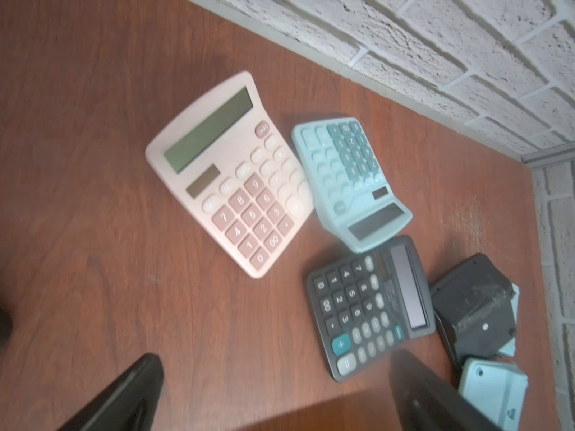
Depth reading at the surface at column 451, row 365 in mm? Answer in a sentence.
The image puts the surface at column 451, row 365 at a depth of 378 mm.
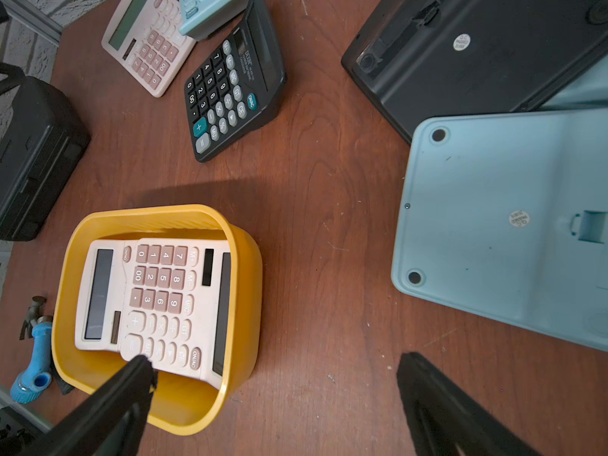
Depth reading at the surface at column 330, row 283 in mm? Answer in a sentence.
The image puts the surface at column 330, row 283 at a depth of 225 mm.
